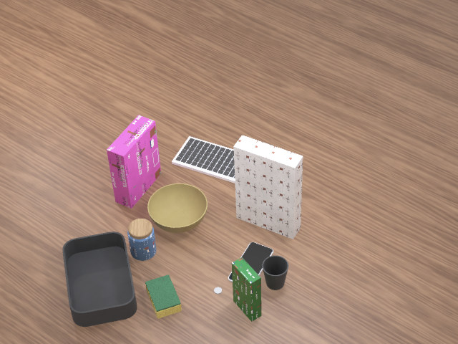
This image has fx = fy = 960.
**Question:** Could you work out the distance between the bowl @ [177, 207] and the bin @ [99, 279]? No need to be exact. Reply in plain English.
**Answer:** About 1 ft apart.

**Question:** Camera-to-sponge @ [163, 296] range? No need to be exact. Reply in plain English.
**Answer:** Depth: 9 ft.

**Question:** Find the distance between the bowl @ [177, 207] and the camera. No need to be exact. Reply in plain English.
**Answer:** Estimated at 10 ft.

